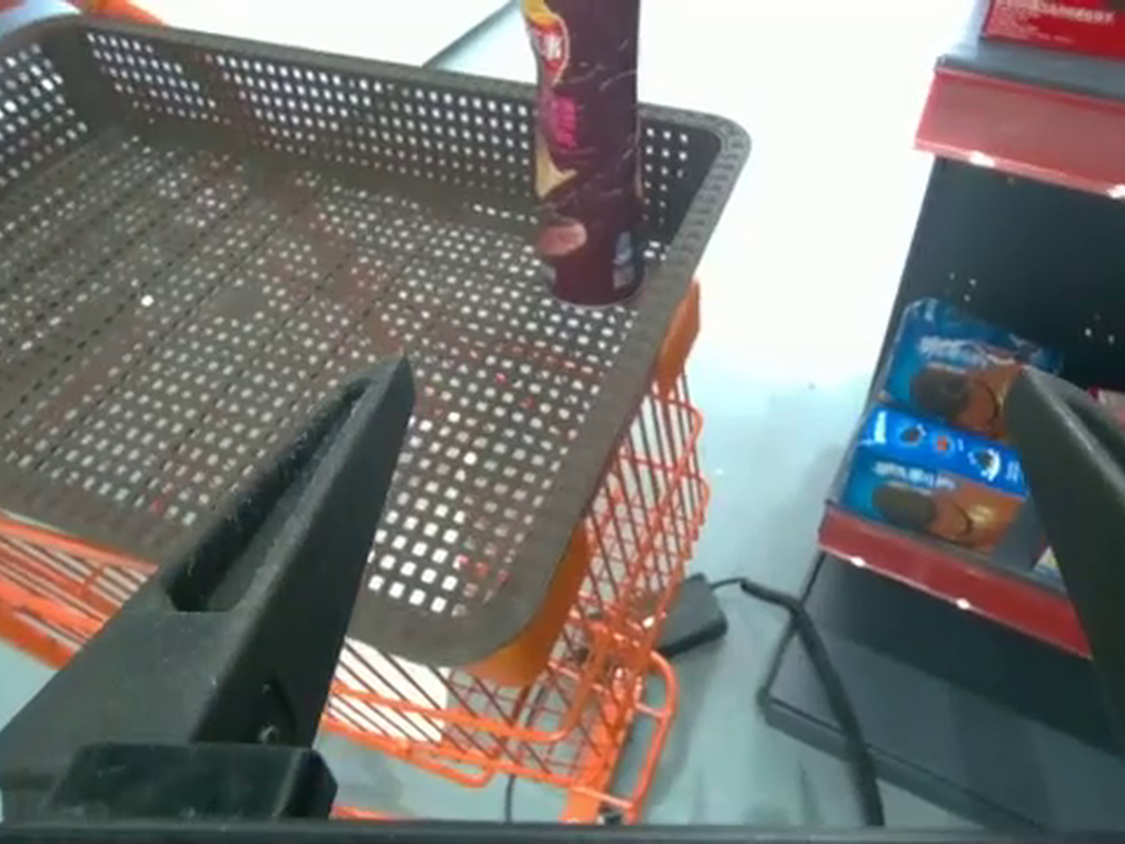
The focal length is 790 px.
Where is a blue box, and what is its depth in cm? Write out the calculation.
Position in the image: (936, 481)
Edge pixels: (855, 456), (1020, 508)
Size in the image = √((1020 - 855)² + (508 - 456)²) = 173 px
True size ≈ 14.2 cm
Distance from the camera = focal length · true size / size in the image = 790 · 14.2 / 173 = 64.8 cm
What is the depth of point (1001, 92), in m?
0.404
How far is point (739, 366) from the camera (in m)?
1.398
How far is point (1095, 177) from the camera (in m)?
0.405
